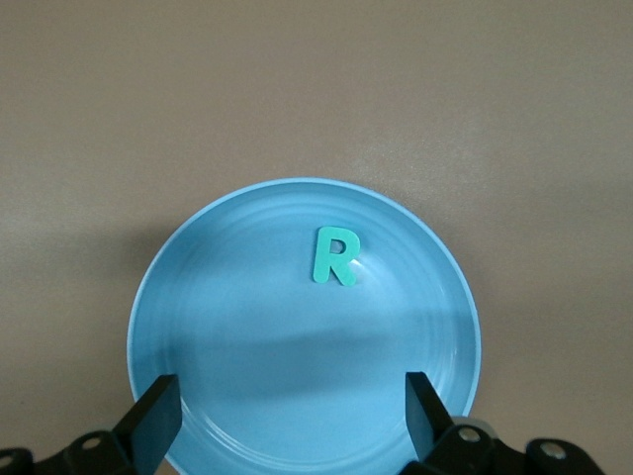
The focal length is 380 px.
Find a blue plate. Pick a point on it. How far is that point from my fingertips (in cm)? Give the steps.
Where the fingertips would meet: at (293, 378), depth ≈ 16.4 cm
Blue plate: at (199, 317), depth ≈ 22.9 cm
Ahead = object depth − fingertip depth = 22.9 − 16.4 = 6.5 cm
Right of the fingertips ≈ -6.1 cm
Down from the fingertips ≈ -1.3 cm
Straight-line distance = √(ahead² + right² + down²) = √(6.5² + (-6.1)² + (-1.3)²) = 9.0 cm
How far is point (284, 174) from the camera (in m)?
0.231
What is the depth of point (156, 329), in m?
0.219
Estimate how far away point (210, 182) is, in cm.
23.1
